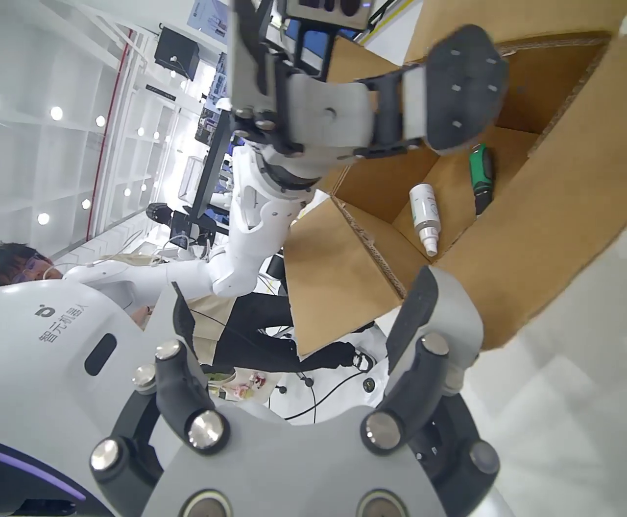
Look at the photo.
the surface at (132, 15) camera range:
2.60 m
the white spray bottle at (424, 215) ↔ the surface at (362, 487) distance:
0.40 m
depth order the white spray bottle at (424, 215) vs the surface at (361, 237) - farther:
the white spray bottle at (424, 215)
